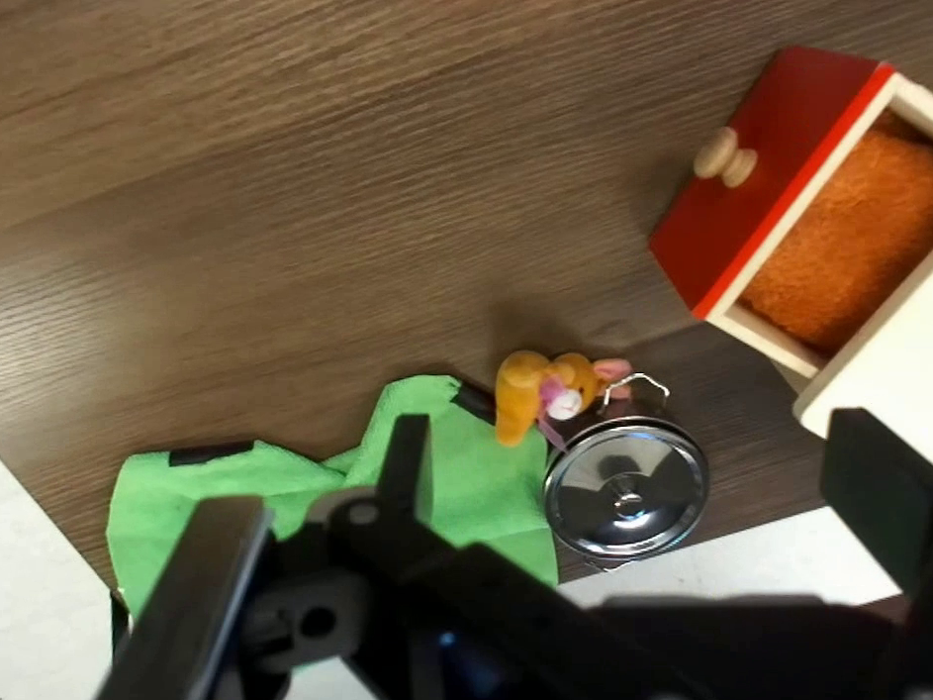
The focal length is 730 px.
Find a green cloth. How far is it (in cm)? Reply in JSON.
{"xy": [489, 476], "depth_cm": 44.1}
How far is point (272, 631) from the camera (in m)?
0.088
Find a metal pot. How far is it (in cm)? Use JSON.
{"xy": [629, 476], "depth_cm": 40.9}
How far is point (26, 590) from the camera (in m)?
0.534
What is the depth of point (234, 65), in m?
0.330
